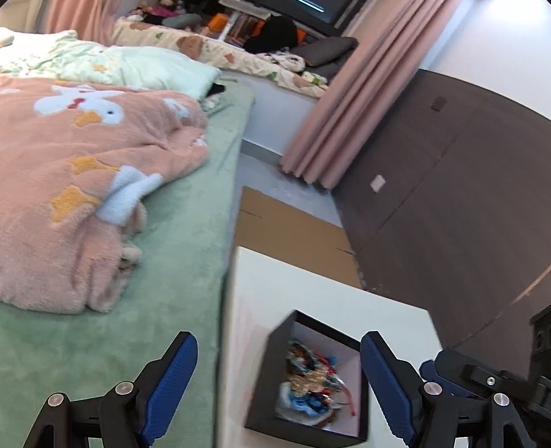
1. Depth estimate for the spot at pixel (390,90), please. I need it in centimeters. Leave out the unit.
138.9
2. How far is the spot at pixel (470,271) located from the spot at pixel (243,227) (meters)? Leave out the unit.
0.940
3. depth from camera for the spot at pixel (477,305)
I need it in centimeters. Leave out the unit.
65.1
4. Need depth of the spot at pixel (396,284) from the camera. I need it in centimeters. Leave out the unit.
104.6
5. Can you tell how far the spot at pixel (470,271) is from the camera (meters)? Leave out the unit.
0.726
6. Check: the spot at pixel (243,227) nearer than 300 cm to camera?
yep
